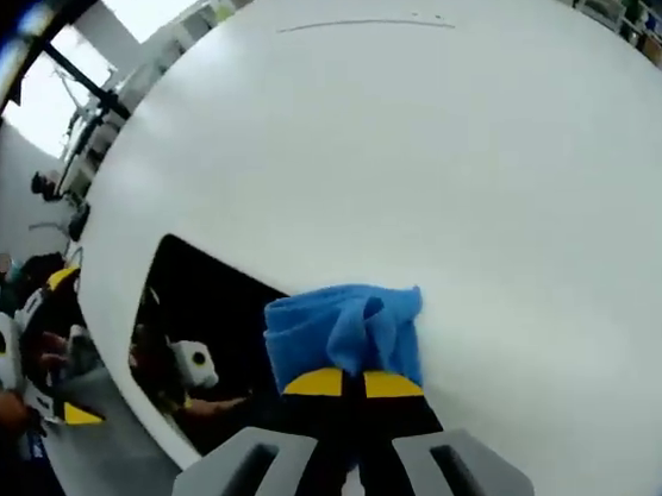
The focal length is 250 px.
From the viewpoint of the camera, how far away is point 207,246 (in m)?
0.189

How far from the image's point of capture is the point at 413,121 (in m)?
0.170

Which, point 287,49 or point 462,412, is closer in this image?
point 462,412

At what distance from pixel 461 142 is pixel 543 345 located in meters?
0.148

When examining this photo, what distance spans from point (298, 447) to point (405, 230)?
0.418ft

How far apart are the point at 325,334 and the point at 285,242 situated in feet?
0.251

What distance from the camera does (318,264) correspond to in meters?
0.157

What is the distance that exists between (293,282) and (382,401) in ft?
0.316

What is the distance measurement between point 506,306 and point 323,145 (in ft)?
0.559

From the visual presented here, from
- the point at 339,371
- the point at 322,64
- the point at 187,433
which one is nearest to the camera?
the point at 339,371

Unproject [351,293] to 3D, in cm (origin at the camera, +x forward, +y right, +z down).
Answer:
(12.3, 1.0, 2.2)

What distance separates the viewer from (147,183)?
26.6cm

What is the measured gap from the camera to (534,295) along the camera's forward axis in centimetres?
11.1

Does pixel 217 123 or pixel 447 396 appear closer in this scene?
pixel 447 396

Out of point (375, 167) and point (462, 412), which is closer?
point (462, 412)

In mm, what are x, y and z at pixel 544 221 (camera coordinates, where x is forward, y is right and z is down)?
(120, 139, -19)

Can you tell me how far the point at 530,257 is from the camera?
11.8 centimetres

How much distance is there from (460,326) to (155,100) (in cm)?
68.0

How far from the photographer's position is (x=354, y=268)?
0.489 ft

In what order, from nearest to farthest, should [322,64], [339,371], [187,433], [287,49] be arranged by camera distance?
[339,371] < [187,433] < [322,64] < [287,49]

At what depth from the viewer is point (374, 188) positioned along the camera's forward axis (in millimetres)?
161

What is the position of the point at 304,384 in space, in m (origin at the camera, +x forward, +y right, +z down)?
(0.087, -0.011, 0.053)

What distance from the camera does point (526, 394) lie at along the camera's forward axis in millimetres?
95
